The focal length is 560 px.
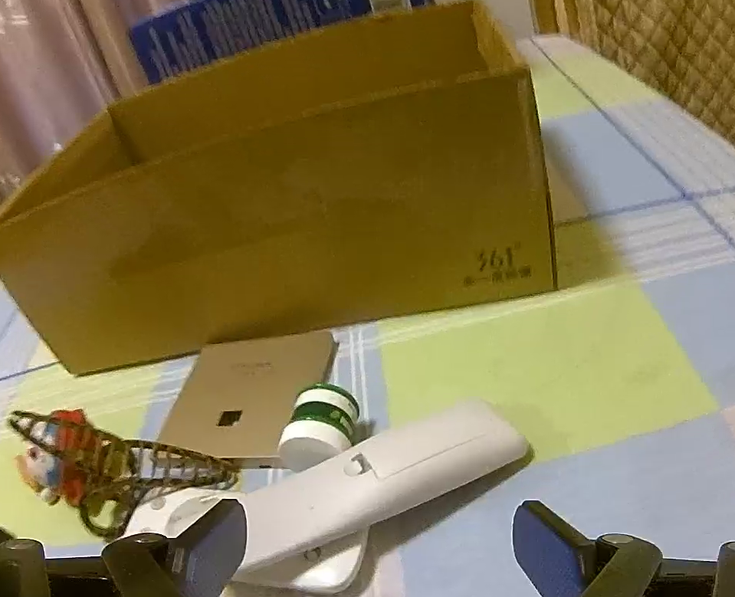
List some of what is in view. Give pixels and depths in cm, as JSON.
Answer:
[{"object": "open brown cardboard box", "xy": [305, 203], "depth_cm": 28.1}, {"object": "long white plastic remote", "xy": [382, 474], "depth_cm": 21.1}]

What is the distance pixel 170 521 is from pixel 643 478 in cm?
19.8

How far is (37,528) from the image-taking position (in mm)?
271

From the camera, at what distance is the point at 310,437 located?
236 mm

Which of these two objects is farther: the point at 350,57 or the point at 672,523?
the point at 350,57

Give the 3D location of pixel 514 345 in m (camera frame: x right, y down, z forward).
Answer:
(0.075, 0.023, 0.286)

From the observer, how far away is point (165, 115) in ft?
1.538

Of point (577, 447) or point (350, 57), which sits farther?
point (350, 57)

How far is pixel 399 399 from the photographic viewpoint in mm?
278

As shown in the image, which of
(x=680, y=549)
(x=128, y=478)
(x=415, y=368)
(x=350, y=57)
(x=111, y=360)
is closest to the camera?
(x=680, y=549)

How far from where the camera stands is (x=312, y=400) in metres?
0.253

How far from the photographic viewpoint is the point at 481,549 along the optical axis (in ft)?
0.665

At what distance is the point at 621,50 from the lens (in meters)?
0.647

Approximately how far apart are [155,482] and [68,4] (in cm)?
154.8

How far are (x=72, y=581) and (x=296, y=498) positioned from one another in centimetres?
14.1

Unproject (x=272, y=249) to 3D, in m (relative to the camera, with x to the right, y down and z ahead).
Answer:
(-0.050, -0.026, 0.299)

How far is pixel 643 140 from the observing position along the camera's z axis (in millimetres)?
423

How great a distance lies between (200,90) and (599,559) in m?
0.467
